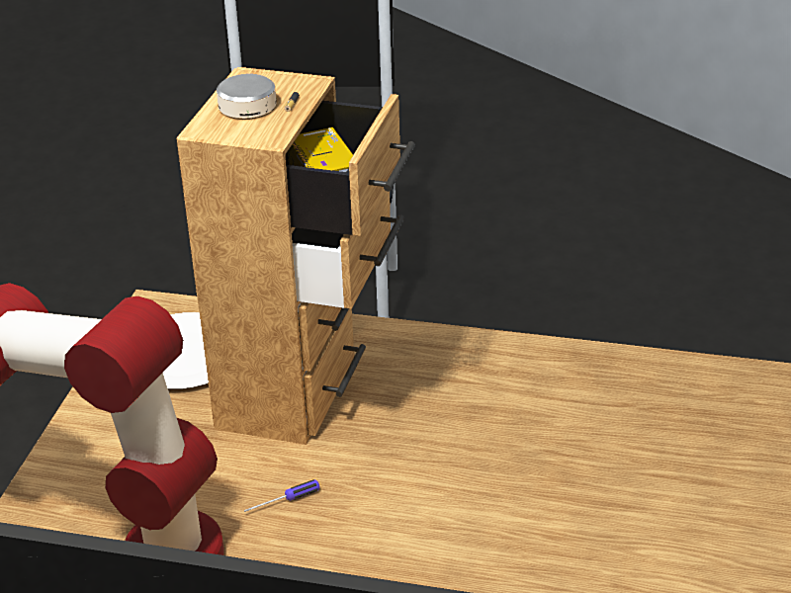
> the depth at the surface at (x=327, y=385)? (in meters)
2.33 meters.
> the depth at the can near (x=246, y=96)? (in meters)
2.06 meters.
> the depth at the screwdriver near (x=295, y=492)? (in meters)
2.19 meters.
